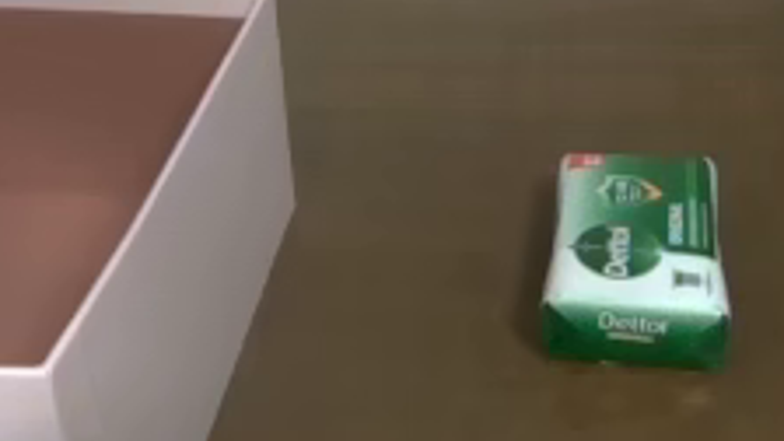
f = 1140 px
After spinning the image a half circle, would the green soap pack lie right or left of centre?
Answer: left
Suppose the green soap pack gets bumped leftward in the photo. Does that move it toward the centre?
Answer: yes
